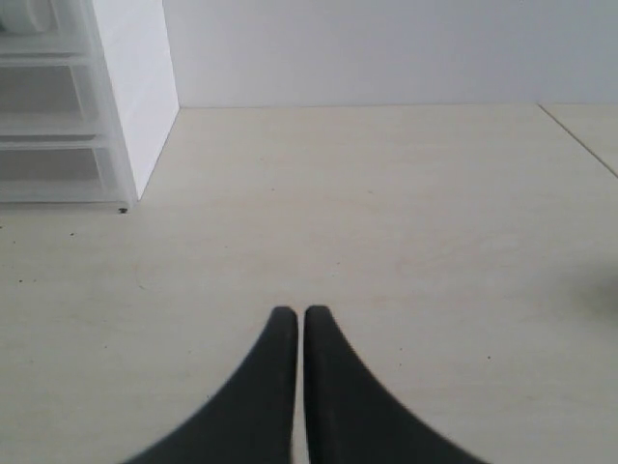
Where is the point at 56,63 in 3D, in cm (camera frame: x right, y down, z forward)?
(-20.4, -11.9, 39.0)

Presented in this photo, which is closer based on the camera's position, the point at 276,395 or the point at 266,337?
the point at 276,395

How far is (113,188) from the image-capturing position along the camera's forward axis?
1.518 ft

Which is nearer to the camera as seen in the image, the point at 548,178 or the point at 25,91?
the point at 25,91

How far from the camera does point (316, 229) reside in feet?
1.453

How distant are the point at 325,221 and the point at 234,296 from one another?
0.406 feet

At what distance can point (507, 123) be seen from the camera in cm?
63.4

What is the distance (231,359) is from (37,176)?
0.281m

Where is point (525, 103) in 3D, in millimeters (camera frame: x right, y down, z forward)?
(310, -151, 682)

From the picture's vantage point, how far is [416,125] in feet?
2.064

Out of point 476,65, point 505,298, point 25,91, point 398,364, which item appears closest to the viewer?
point 398,364

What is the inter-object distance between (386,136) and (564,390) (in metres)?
0.369

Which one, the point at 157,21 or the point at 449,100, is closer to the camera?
the point at 157,21

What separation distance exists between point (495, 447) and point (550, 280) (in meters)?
0.163

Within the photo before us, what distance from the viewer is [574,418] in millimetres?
288

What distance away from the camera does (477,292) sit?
37.5 cm

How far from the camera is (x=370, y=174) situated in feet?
1.722

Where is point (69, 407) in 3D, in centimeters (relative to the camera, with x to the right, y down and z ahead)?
(-14.6, 12.1, 29.6)

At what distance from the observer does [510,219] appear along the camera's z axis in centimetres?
45.5

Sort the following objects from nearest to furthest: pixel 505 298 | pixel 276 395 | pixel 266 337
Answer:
pixel 276 395, pixel 266 337, pixel 505 298

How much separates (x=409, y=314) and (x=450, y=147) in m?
0.286

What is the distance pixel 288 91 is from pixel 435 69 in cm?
20.2

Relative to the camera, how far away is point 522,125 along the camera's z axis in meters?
0.628
